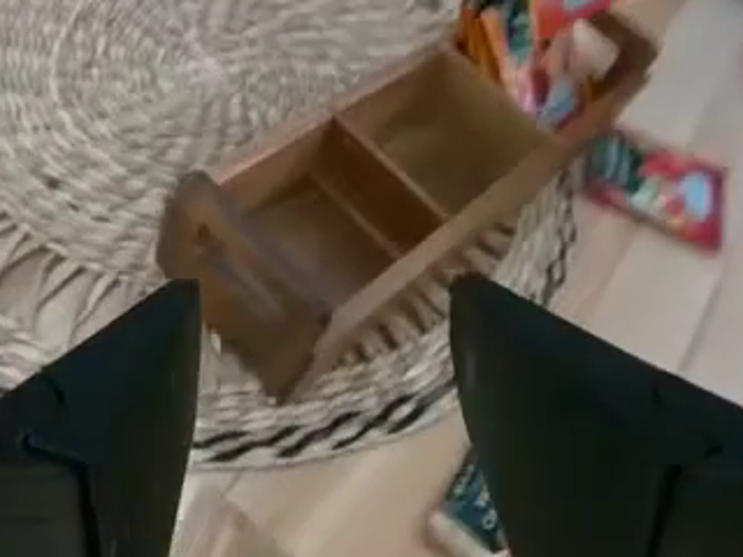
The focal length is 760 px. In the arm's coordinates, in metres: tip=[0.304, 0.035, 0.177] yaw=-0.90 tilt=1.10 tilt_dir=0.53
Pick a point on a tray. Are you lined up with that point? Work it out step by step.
Tray: pixel (386, 212)
Where the gripper would land if lowered vertically: below the picture
Offset right in the picture ≈ 0.078 m
Offset up in the picture ≈ 0.140 m
Picture right, in the arm's axes = (cos(yaw), sin(yaw)) = (cos(-0.90), sin(-0.90)) = (0.622, -0.783)
Picture up, in the arm's axes = (-sin(yaw), cos(yaw)) = (0.783, 0.622)
Move = offset right × picture right + offset up × picture up = 0.078 × (0.622, -0.783) + 0.140 × (0.783, 0.622) = (0.158, 0.026) m
Target = tip + move = (0.304, 0.035) + (0.158, 0.026) = (0.462, 0.061) m
Length of the move = √(0.158² + 0.026²) = 0.160 m
Lined up (within 0.02 m)? 0.160 ≥ 0.02, so no
